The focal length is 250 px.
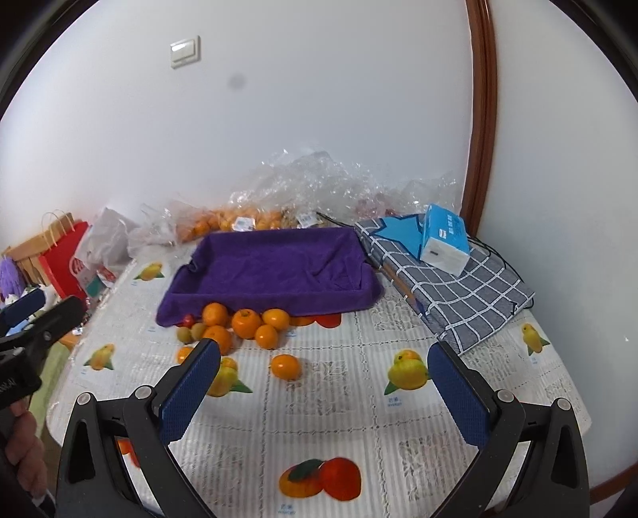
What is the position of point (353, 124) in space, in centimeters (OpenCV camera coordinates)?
(7.6, -37.6, 54.2)

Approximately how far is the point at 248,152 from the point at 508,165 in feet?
2.276

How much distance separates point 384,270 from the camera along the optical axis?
1.426 feet

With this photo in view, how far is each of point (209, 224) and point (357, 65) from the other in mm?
566

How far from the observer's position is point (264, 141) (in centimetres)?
55.7

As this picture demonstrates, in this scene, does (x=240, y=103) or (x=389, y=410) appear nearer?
(x=389, y=410)

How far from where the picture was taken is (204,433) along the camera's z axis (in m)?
0.216

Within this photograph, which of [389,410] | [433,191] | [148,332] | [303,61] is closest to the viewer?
[389,410]

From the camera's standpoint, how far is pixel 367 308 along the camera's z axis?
1.249 feet

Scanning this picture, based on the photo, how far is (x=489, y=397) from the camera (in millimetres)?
63

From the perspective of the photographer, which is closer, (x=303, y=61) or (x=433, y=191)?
(x=303, y=61)

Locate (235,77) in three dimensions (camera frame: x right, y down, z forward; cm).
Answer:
(-22.1, -48.8, 44.4)

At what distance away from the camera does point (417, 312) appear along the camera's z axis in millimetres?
360

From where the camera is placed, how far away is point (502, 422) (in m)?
0.050

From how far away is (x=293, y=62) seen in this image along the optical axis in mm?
435

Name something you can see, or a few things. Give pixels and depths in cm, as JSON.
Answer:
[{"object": "navy checked cloth", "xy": [458, 287], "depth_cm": 39.1}, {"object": "blue-white tissue pack", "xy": [445, 238], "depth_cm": 39.7}, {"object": "tablecloth", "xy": [319, 398], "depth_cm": 26.1}]

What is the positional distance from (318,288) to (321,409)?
7.94 inches

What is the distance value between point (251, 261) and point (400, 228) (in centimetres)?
31.8
